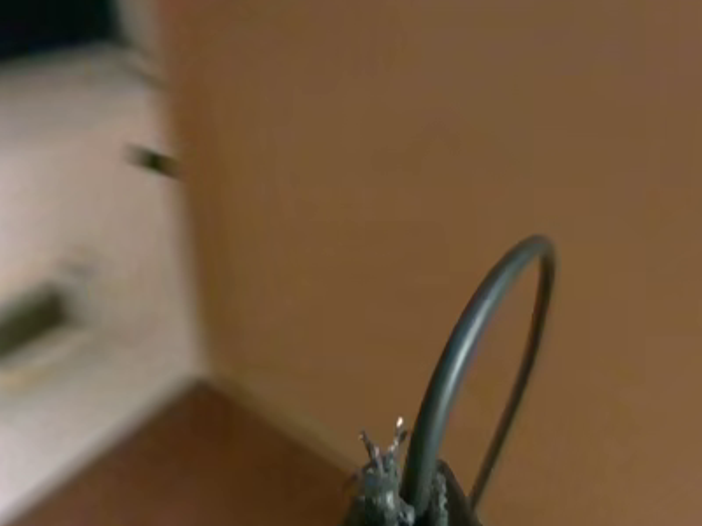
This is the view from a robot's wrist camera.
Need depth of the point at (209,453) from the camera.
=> 66.0 centimetres
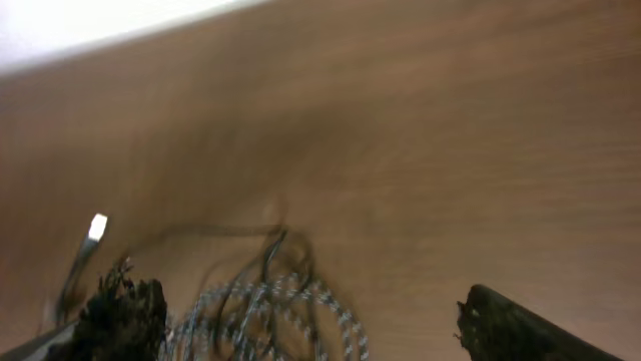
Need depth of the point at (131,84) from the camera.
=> 43.6 centimetres
